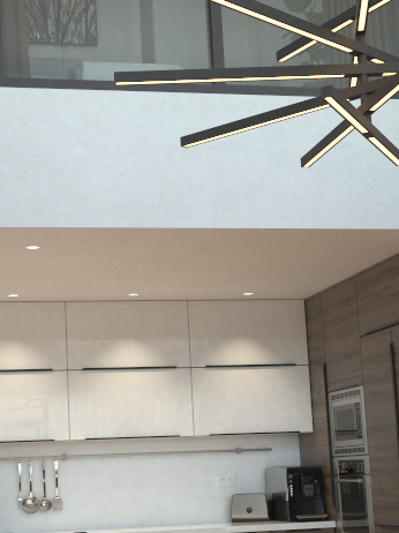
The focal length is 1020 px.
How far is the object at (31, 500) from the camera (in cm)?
704.3
